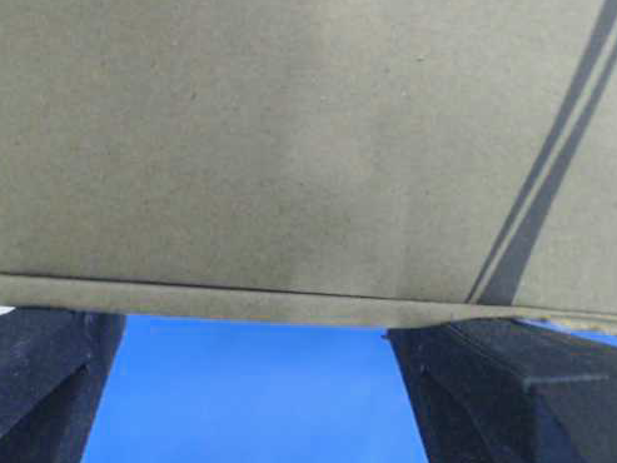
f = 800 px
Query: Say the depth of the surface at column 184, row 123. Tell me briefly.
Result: That's 12.3 cm.
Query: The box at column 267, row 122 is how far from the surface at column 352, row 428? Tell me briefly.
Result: They're about 23.9 cm apart.
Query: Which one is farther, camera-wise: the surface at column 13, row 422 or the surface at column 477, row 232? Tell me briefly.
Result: I think the surface at column 477, row 232.
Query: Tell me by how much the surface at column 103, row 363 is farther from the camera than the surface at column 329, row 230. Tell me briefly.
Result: Depth difference is 2.3 cm.
